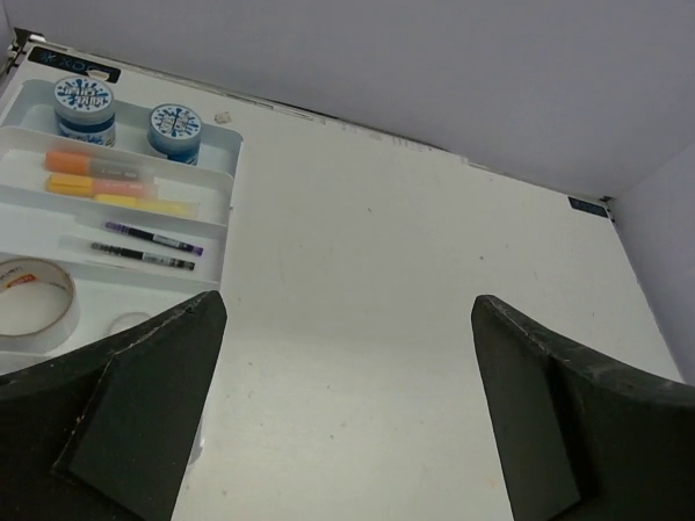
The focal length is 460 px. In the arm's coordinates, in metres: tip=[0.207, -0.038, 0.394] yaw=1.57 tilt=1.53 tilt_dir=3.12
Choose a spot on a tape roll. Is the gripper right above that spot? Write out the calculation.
Tape roll: at (40, 310)
Going straight down, the gripper lands at: (194, 488)
Error right in the picture: about -0.184 m
Error up in the picture: about 0.147 m
Picture right, in the arm's axes = (cos(yaw), sin(yaw)) = (cos(1.57), sin(1.57)) = (0.001, 1.000)
Picture up, in the arm's axes = (-sin(yaw), cos(yaw)) = (-1.000, 0.001)
Move = error right * picture right + error up * picture up = -0.184 * (0.001, 1.000) + 0.147 * (-1.000, 0.001) = (-0.147, -0.184) m
Target = tip + move = (0.207, -0.038) + (-0.147, -0.184) = (0.060, -0.222) m
Length of the move = sqrt((-0.147)^2 + (-0.184)^2) = 0.236 m
Lined up (within 0.02 m)? 0.236 >= 0.02, so no
